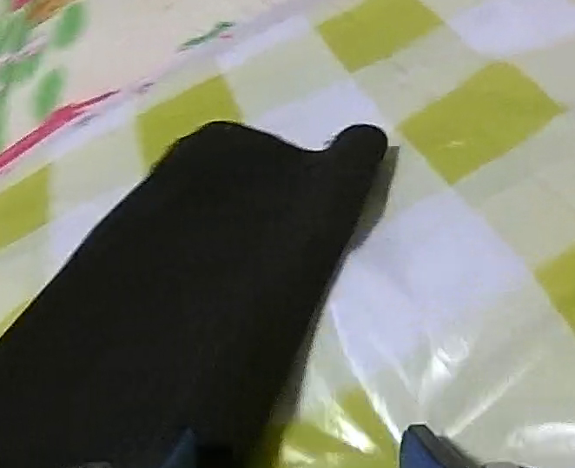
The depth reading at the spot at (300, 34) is 34.8 centimeters.
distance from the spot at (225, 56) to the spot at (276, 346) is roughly 22.6 centimeters
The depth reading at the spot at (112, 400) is 18.0 centimeters.
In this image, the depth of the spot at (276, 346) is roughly 18.7 centimeters.
